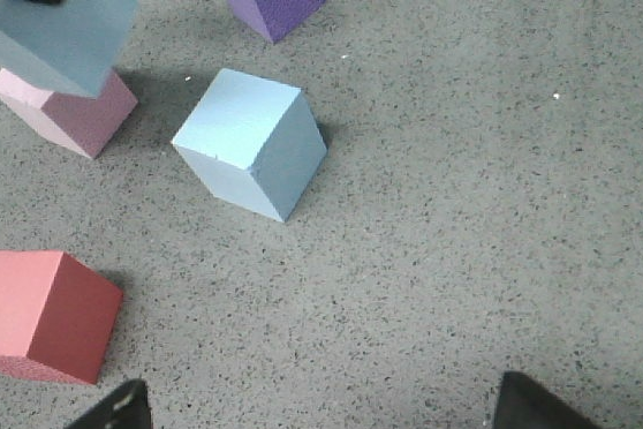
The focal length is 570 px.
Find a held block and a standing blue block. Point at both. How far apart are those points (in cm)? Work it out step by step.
Held block: at (55, 35), depth: about 29.4 cm
Standing blue block: at (251, 141), depth: about 31.7 cm
Offset across the image: about 10.9 cm
Depth offset = 31.7 - 29.4 = 2.3 cm
Straight-line distance = sqrt(offset across the image^2 + depth offset^2) = sqrt(10.9^2 + 2.3^2) = 11.1 cm
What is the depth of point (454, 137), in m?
0.360
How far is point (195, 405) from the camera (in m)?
0.326
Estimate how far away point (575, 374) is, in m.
0.282
